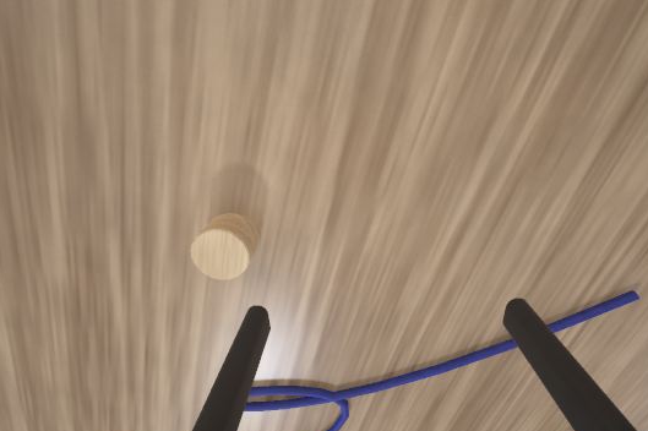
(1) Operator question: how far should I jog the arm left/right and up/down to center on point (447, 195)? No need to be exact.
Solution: Right by 4 centimetres; up by 1 centimetre.
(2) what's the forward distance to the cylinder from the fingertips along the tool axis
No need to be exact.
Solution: 6 centimetres.
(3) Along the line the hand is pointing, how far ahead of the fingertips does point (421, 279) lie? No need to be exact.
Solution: 9 centimetres.
